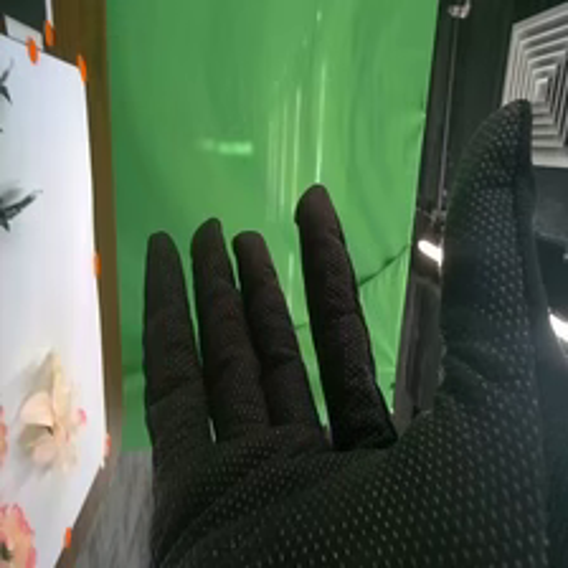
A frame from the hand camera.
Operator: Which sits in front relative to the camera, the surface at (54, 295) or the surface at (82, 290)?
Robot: The surface at (54, 295), it seems.
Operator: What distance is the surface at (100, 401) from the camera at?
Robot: Somewhere near 38.4 centimetres.
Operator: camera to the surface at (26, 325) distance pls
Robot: Estimated at 25.6 centimetres.
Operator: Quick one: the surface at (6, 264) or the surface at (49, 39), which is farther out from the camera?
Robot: The surface at (49, 39) is more distant.
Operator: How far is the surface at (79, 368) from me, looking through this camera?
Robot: 33.7 centimetres, roughly.
